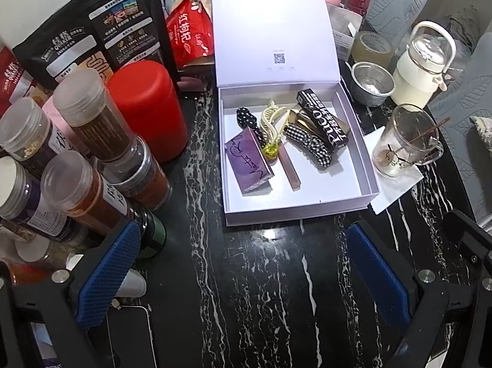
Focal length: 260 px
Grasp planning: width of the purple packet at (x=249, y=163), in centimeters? 5.3 centimeters
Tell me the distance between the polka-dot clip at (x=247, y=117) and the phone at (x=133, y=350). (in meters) It's about 0.421 meters.
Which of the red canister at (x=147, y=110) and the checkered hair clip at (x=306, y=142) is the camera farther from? The checkered hair clip is more distant.
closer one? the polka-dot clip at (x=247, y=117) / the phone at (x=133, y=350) Going with the phone.
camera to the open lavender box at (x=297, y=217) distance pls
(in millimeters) Maybe 356 millimeters.
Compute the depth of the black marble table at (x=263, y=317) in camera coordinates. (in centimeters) Roughly 29.5 centimeters from the viewpoint.
